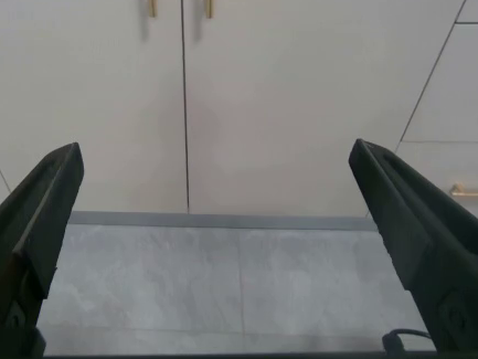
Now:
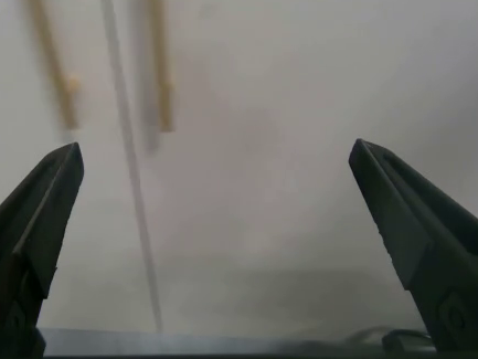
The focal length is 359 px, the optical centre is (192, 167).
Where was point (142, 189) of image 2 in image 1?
[190, 67]
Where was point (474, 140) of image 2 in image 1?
[385, 30]
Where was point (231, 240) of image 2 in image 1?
[243, 111]
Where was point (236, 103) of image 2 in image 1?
[249, 3]
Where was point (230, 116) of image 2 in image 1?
[245, 12]
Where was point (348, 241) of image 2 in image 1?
[318, 112]
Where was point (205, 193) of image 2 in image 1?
[228, 71]
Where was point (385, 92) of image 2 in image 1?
out of view
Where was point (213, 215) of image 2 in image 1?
[232, 89]
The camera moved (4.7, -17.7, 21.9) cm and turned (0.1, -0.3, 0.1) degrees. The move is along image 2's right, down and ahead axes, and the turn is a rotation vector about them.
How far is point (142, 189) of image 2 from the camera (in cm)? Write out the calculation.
Same point in image 1: (190, 67)
Lens distortion: small
With the camera's turn undone = (190, 67) rotated by (-0.1, 0.3, -0.1) degrees = (192, 68)
Parallax in y = 68 − 189 = -121 px
Pixels from centre = 68 − 167 = -99 px
Depth = (focal length × move down − pixels from centre × move ahead) ÷ parallax = (359 × (-17.7) − (-99) × 21.9) ÷ (-121) = (-6354.3 − (-2168.1)) ÷ (-121) = -4186.2 ÷ (-121) = 34.6 cm
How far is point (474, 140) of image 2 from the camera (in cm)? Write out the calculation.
Same point in image 1: (385, 30)
Lens distortion: too large to triangulate
Estimated depth ≈ 29.6 cm
